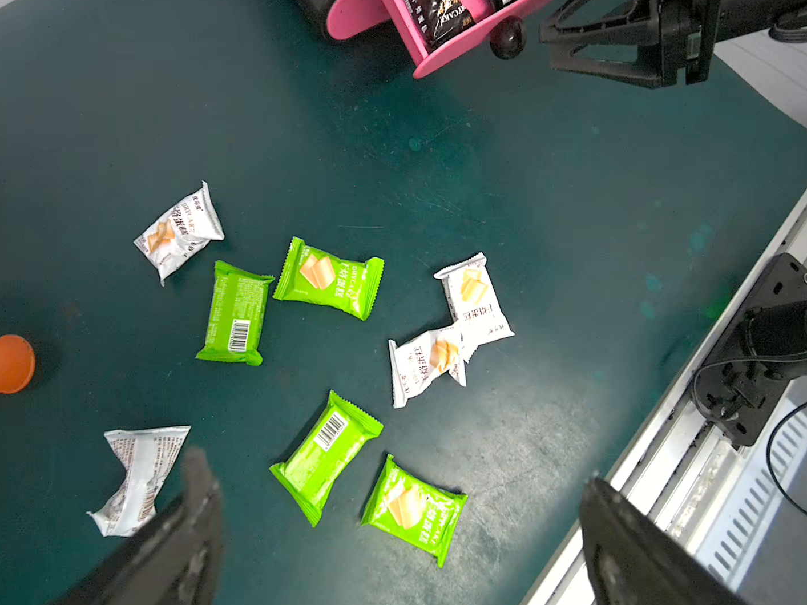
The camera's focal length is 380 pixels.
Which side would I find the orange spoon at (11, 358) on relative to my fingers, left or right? Left.
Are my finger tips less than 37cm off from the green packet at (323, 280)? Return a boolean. True
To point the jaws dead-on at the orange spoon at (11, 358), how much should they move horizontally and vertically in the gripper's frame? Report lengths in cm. The in-plane displacement from the gripper axis to the orange spoon at (11, 358) amounts to 30.3cm to the left and 9.6cm down.
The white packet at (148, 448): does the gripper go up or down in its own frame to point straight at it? In gripper coordinates, the vertical direction toward the white packet at (148, 448) is down.
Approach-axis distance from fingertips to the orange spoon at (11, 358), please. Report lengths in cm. The orange spoon at (11, 358): 17.8cm.
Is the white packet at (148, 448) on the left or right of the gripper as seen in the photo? Easy: left.
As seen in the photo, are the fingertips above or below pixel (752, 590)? In the photo, the fingertips are above pixel (752, 590).
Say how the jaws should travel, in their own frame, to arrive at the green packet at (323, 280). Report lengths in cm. The gripper should go 6.9cm to the left, 6.2cm down and 23.8cm forward.
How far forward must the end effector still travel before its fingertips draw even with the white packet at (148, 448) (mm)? About 139mm, forward only.
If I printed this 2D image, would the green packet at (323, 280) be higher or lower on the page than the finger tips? In the 2D image, the green packet at (323, 280) appears higher than the finger tips.
